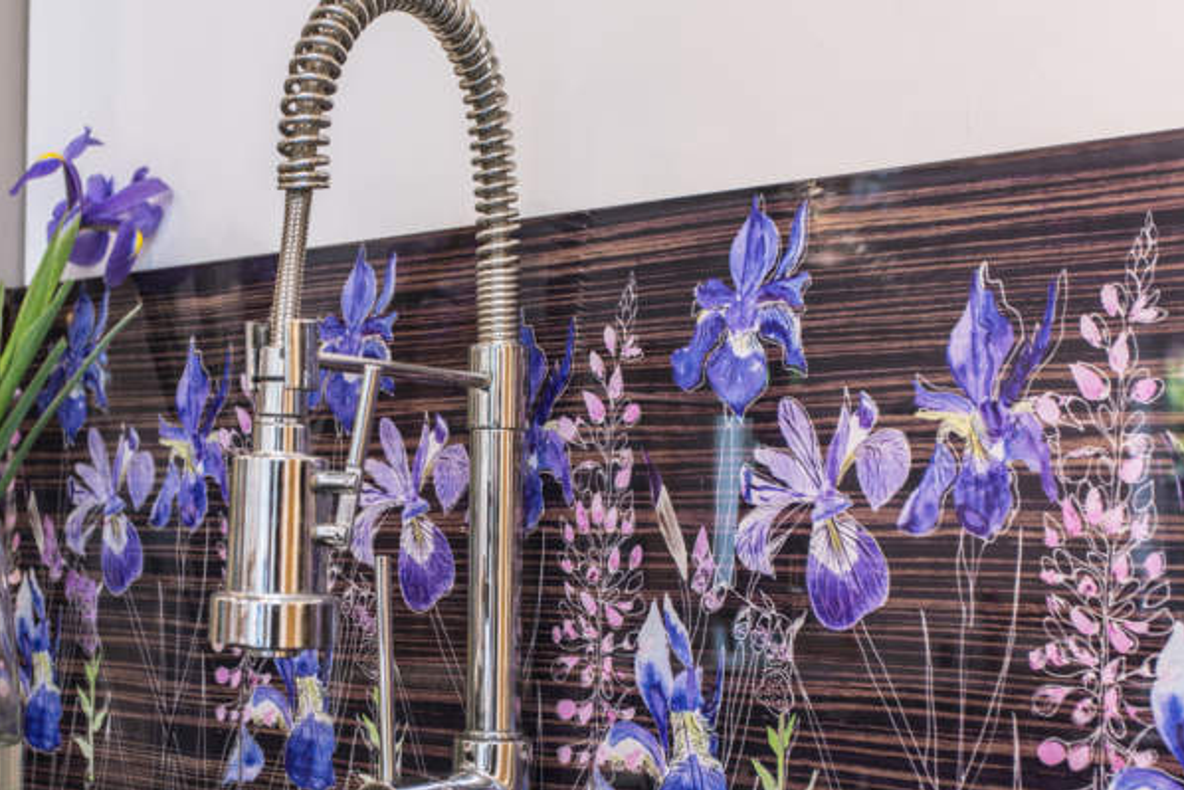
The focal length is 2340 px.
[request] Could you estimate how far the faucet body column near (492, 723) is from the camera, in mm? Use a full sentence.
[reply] The range from the camera to the faucet body column near (492, 723) is 961 mm.
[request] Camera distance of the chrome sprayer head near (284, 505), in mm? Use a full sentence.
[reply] Along the camera's viewing axis, the chrome sprayer head near (284, 505) is 911 mm out.
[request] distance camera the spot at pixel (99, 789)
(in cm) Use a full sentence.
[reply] Relative to the camera, the spot at pixel (99, 789) sits at a depth of 119.7 cm.
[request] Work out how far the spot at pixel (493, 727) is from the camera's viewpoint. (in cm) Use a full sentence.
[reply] The range from the camera to the spot at pixel (493, 727) is 96.1 cm.
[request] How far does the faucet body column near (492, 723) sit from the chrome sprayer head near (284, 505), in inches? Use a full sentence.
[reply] The estimated distance from the faucet body column near (492, 723) to the chrome sprayer head near (284, 505) is 5.1 in.
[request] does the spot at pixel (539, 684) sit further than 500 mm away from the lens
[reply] yep
